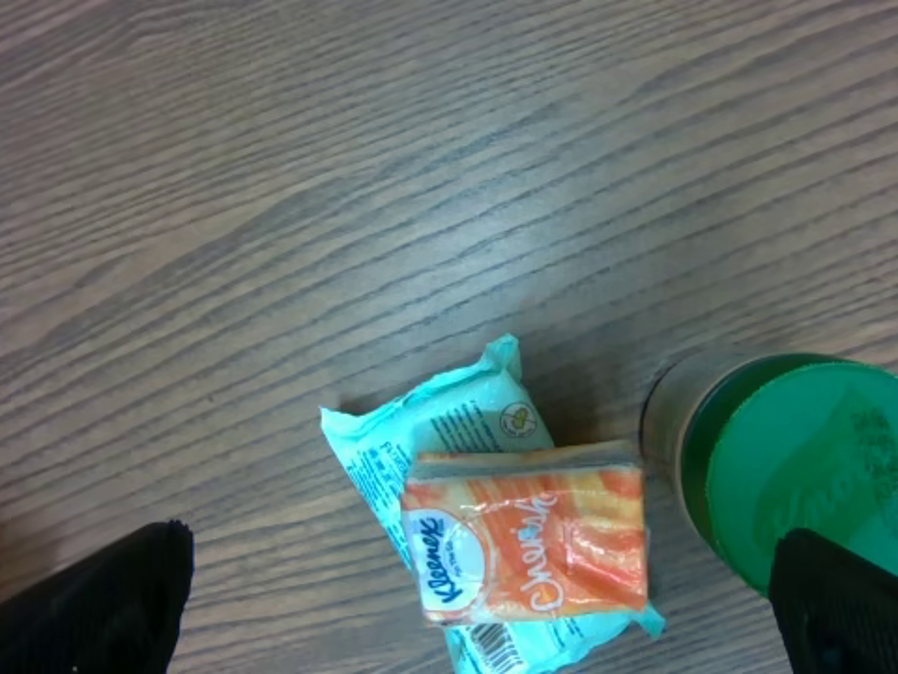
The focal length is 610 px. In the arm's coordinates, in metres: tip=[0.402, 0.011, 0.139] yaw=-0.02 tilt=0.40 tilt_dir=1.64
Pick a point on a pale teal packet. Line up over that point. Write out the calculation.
Pale teal packet: at (466, 412)
Where the gripper would land: (497, 428)
Gap right in the picture ~ -0.011 m
Gap up in the picture ~ 0.006 m
Picture right, in the arm's axes = (cos(yaw), sin(yaw)) = (cos(-0.02), sin(-0.02)) = (1.000, -0.020)
Picture up, in the arm's axes = (-sin(yaw), cos(yaw)) = (0.020, 1.000)
Move = gap right * picture right + gap up * picture up = -0.011 * (1.000, -0.020) + 0.006 * (0.020, 1.000) = (-0.011, 0.006) m
New position = tip + move = (0.402, 0.011) + (-0.011, 0.006) = (0.391, 0.017) m
Length of the move = sqrt((-0.011)**2 + 0.006**2) = 0.013 m
Lined up to begin with (within 0.02 m)? 0.013 < 0.02, so yes
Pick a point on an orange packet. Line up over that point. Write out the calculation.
Orange packet: at (521, 521)
Where the gripper would land: (497, 428)
Gap right in the picture ~ 0.007 m
Gap up in the picture ~ -0.025 m
Picture right, in the arm's axes = (cos(yaw), sin(yaw)) = (cos(-0.02), sin(-0.02)) = (1.000, -0.020)
Picture up, in the arm's axes = (-sin(yaw), cos(yaw)) = (0.020, 1.000)
Move = gap right * picture right + gap up * picture up = 0.007 * (1.000, -0.020) + (-0.025) * (0.020, 1.000) = (0.007, -0.025) m
New position = tip + move = (0.402, 0.011) + (0.007, -0.025) = (0.409, -0.014) m
Length of the move = sqrt(0.007**2 + (-0.025)**2) = 0.026 m
Lined up to begin with (within 0.02 m)? 0.026 >= 0.02, so no
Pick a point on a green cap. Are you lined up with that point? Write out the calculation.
Green cap: at (837, 457)
Where the gripper would land: (497, 428)
Gap right in the picture ~ 0.086 m
Gap up in the picture ~ 0.003 m
Picture right, in the arm's axes = (cos(yaw), sin(yaw)) = (cos(-0.02), sin(-0.02)) = (1.000, -0.020)
Picture up, in the arm's axes = (-sin(yaw), cos(yaw)) = (0.020, 1.000)
Move = gap right * picture right + gap up * picture up = 0.086 * (1.000, -0.020) + 0.003 * (0.020, 1.000) = (0.086, 0.001) m
New position = tip + move = (0.402, 0.011) + (0.086, 0.001) = (0.488, 0.012) m
Length of the move = sqrt(0.086**2 + 0.001**2) = 0.086 m
Lined up (within 0.02 m)? 0.086 >= 0.02, so no
